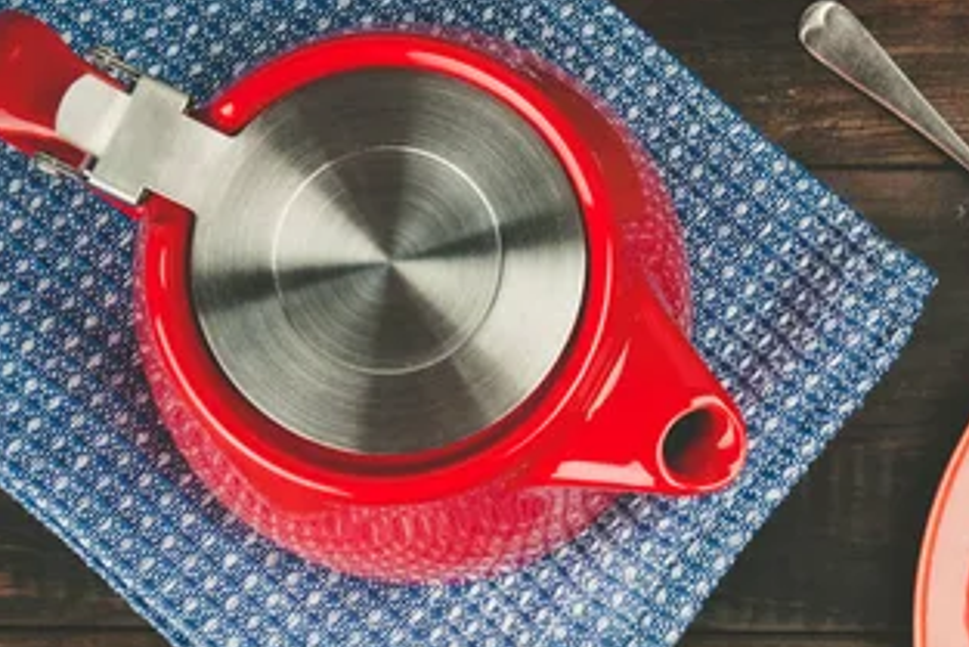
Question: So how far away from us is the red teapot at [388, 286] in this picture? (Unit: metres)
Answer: 0.448 m.

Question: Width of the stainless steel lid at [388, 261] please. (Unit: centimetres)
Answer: 6.9 cm.

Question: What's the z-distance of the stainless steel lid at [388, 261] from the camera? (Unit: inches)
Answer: 17.7 in.

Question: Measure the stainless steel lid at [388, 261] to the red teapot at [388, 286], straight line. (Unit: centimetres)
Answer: 0.4 cm.

